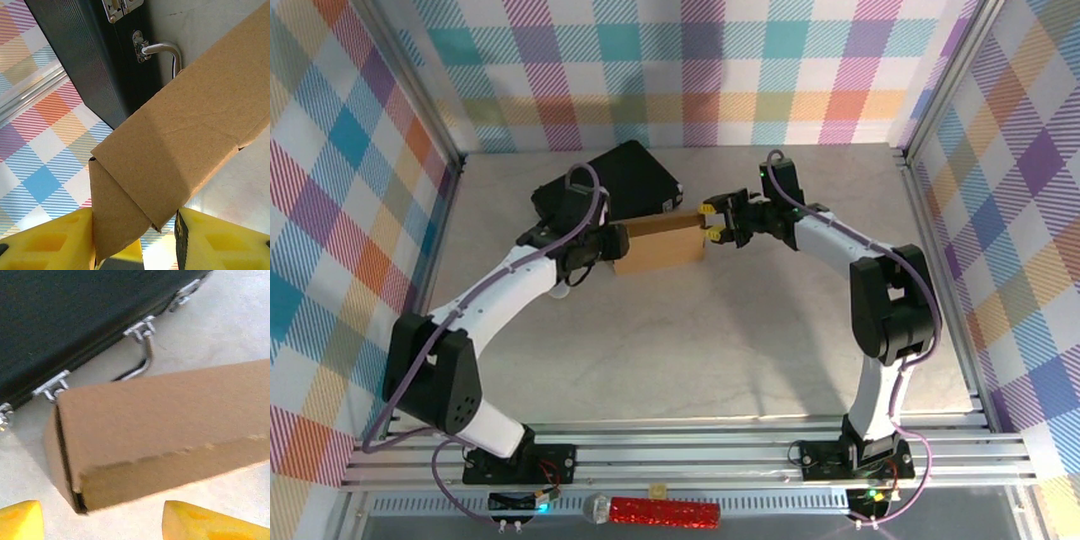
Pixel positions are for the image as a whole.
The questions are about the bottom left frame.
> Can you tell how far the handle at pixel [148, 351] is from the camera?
approx. 26.0 centimeters
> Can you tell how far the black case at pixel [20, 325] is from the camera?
approx. 17.8 centimeters
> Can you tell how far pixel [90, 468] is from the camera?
approx. 7.7 centimeters
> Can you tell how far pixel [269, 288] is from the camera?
approx. 35.7 centimeters
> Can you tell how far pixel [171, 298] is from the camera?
approx. 24.7 centimeters
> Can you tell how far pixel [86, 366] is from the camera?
approx. 25.6 centimeters
